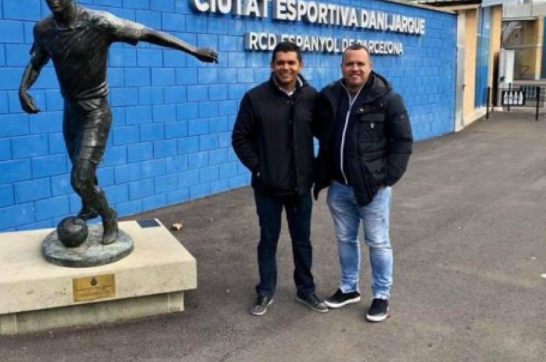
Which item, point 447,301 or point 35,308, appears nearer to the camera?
point 35,308

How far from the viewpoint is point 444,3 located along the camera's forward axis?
16.8 m

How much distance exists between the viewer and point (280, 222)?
4.45 metres

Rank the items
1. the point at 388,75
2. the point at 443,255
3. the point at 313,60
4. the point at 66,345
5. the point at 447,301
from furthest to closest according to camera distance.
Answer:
the point at 388,75 > the point at 313,60 > the point at 443,255 > the point at 447,301 > the point at 66,345

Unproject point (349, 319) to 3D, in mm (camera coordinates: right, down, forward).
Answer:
(515, 940, 4363)

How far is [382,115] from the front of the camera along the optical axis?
4105 mm

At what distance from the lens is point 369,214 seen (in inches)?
167

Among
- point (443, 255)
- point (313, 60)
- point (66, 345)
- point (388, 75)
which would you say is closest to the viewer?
point (66, 345)

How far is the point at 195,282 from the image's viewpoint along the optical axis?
440 cm

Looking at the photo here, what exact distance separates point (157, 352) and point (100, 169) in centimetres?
353

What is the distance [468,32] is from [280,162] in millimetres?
14743

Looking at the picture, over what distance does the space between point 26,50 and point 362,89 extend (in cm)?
352

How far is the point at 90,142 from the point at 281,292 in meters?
1.80

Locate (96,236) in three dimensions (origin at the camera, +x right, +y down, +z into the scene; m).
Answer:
(-1.28, 0.40, 4.60)

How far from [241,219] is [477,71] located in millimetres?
13978

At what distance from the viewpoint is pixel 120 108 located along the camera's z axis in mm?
7139

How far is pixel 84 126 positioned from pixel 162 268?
111 cm

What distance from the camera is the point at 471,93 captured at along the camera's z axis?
1817 centimetres

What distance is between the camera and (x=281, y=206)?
4424 millimetres

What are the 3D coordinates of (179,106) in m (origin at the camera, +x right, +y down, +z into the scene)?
(-1.15, -0.91, 7.92)

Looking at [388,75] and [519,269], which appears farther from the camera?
[388,75]

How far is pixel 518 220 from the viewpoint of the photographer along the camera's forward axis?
23.4 feet

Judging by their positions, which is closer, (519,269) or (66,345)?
(66,345)
